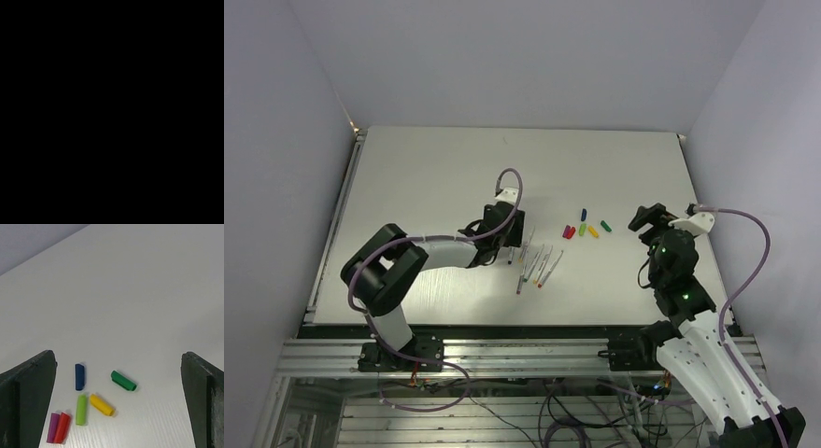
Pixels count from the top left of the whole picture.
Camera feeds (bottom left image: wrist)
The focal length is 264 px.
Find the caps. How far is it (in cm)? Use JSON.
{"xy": [84, 400], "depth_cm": 38.2}
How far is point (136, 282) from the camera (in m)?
0.470
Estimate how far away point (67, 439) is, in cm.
36.6
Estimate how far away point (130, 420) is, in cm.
34.8
